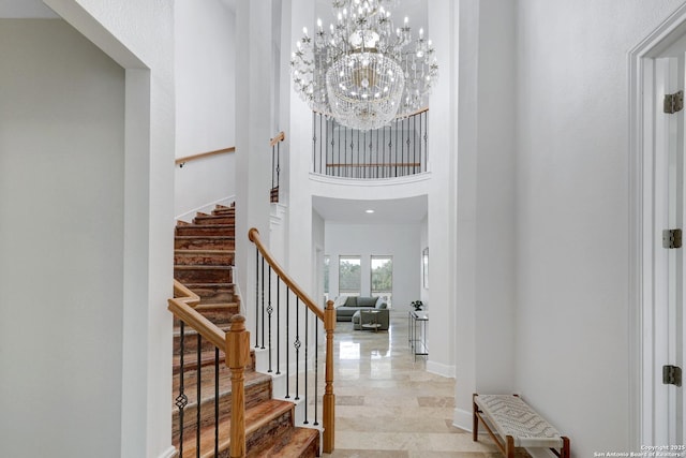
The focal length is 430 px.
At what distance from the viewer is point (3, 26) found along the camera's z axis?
235cm

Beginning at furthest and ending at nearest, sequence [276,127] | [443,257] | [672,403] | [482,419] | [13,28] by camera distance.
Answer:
[276,127]
[443,257]
[482,419]
[13,28]
[672,403]

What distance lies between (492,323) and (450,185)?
2.61 m

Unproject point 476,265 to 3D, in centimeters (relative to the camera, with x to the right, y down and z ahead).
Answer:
(119, 33, 384)

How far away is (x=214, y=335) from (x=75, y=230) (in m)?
0.94

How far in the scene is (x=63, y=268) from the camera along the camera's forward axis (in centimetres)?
228

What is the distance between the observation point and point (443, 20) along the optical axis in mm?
6199

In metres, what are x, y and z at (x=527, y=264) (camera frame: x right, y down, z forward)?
(1.51, 0.29, 3.52)

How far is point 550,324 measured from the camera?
309 centimetres

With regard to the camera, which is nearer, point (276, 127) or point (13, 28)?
point (13, 28)

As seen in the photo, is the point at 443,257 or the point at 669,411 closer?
the point at 669,411

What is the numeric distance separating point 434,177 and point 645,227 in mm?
4312

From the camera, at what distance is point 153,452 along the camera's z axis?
219cm

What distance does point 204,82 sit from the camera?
6629mm

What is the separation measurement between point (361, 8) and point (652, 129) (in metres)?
3.30

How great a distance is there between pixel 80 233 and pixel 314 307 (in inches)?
71.0

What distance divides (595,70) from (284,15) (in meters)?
5.09

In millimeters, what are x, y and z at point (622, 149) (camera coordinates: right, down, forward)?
(1434, -407, 2209)

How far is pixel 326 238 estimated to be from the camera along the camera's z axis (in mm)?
14766

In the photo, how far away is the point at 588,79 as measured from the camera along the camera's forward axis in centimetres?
258

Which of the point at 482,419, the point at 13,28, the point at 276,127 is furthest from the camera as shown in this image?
the point at 276,127

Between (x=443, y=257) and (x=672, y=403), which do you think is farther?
(x=443, y=257)

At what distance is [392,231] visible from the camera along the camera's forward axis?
14664 mm
